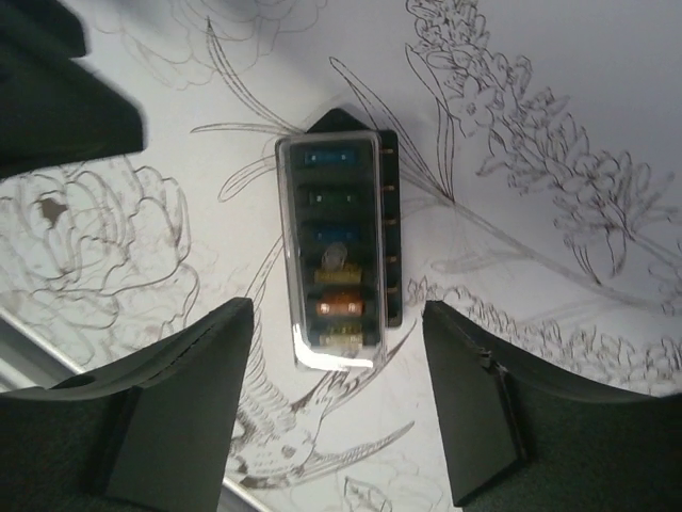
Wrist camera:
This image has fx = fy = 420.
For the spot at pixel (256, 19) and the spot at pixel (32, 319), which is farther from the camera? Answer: spot at pixel (32, 319)
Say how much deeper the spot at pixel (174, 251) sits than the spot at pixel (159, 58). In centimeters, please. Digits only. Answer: 2.8
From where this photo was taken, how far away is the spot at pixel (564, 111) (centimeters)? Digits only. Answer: 17.6
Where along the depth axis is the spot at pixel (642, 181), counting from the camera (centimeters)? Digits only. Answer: 18.1
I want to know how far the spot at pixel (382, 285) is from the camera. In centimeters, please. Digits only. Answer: 17.9
